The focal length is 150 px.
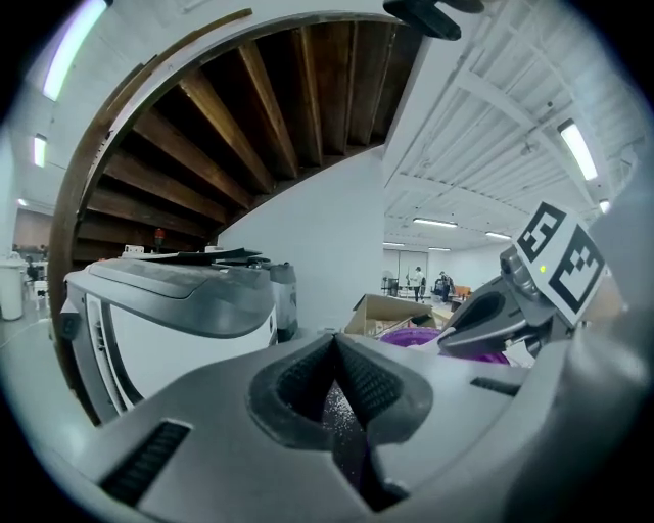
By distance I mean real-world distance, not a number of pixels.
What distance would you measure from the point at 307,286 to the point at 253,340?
1.16m

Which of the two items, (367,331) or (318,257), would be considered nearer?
(367,331)

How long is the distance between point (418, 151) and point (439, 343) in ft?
7.23

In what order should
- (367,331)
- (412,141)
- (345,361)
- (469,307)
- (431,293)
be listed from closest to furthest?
1. (345,361)
2. (469,307)
3. (367,331)
4. (412,141)
5. (431,293)

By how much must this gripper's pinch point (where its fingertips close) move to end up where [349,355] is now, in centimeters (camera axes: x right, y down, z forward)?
(0.4, 0.5, -2.5)

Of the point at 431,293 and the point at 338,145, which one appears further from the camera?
the point at 431,293

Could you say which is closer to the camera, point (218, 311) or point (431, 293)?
point (218, 311)

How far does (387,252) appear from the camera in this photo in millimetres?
4738

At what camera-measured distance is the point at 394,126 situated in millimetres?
1071

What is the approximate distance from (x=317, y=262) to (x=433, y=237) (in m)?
4.02

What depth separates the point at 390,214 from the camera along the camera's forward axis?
3625mm

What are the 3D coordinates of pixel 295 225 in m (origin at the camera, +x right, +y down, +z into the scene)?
(-0.320, -0.329, 1.412)

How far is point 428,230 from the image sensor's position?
370.4cm

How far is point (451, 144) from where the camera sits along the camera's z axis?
125.6cm

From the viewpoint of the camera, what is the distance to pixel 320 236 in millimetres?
1432

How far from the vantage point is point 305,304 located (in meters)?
1.45

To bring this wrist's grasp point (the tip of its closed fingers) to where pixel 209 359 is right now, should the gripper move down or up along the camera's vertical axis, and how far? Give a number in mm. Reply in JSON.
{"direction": "down", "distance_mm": 112}

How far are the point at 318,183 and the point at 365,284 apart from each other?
3.577 feet

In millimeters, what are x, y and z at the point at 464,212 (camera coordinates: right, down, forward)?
(3059, -1076, 2779)

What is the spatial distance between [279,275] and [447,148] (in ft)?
7.46

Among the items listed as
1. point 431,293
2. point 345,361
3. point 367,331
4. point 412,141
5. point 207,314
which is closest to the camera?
point 345,361

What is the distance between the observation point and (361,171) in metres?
1.44

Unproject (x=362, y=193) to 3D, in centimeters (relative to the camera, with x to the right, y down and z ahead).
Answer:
(32.2, -66.5, 145.2)

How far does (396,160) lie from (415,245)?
3476 millimetres

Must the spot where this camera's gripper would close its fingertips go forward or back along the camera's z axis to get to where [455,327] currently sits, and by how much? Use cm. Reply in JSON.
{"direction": "forward", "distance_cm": 3.8}

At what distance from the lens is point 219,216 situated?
48.22 inches

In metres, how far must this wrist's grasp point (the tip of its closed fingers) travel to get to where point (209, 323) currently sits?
0.23
